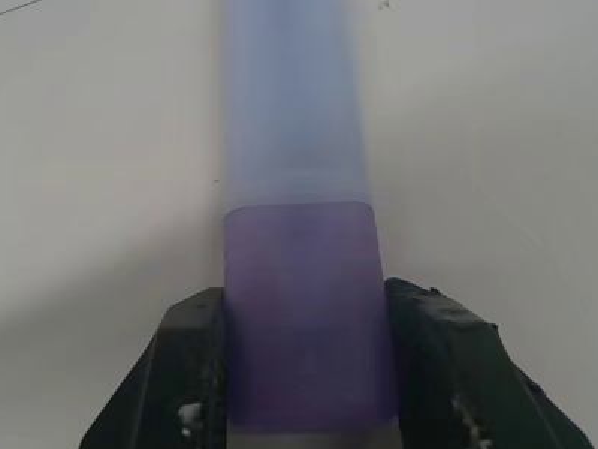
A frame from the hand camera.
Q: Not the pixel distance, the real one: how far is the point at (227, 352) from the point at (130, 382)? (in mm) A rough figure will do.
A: 24 mm
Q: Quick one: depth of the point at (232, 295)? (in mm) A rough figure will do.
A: Around 99 mm.
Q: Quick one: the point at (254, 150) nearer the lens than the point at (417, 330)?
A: Nope.
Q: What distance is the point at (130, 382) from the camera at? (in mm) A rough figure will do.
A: Somewhere near 71 mm.
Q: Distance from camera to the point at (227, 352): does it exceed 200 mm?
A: Nope.
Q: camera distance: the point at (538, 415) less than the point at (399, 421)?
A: Yep.
